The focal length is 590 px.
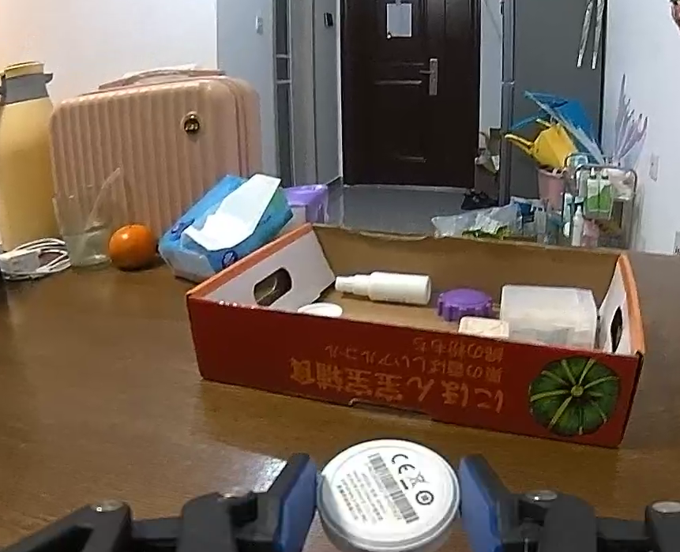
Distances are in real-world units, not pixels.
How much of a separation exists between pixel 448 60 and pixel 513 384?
15.760 feet

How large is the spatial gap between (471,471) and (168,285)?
611 millimetres

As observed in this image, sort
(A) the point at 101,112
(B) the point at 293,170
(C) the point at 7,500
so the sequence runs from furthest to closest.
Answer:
(B) the point at 293,170
(A) the point at 101,112
(C) the point at 7,500

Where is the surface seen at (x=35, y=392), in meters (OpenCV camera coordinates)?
(-0.262, 0.093, 0.446)

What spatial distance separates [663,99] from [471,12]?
320.7 centimetres

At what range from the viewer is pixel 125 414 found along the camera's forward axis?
16.36 inches

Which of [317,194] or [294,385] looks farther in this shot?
[317,194]

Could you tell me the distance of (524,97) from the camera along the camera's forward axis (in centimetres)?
288.7

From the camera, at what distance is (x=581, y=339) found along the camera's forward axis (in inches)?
18.12

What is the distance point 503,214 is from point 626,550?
119.15 inches

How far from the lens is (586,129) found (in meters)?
2.628

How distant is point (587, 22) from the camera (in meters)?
2.770

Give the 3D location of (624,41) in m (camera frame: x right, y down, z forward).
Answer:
(1.261, -1.102, 2.302)

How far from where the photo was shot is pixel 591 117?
9.624 feet

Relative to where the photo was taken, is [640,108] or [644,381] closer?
[644,381]

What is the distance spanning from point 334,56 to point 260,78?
60.56 inches

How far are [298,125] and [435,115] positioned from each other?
1281mm

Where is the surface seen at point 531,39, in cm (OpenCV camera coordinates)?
(100.8, -131.1, 289.9)

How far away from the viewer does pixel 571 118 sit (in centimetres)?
261.1

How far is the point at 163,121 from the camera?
0.752 m

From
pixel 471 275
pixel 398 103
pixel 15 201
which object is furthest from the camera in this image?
pixel 398 103

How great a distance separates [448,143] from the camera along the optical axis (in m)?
4.926

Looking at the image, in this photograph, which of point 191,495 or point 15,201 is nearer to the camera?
point 191,495
